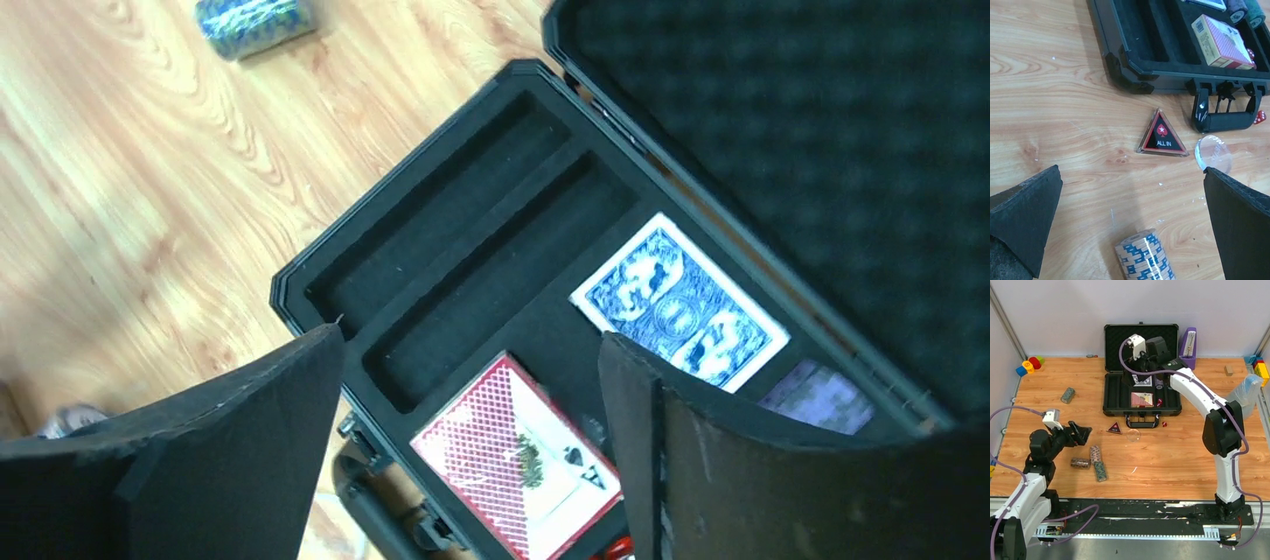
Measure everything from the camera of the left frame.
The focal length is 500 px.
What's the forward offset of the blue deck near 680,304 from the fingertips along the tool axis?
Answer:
~2.8 inches
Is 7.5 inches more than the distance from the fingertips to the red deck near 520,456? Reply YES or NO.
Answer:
YES
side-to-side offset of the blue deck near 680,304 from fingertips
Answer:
right by 4.0 inches
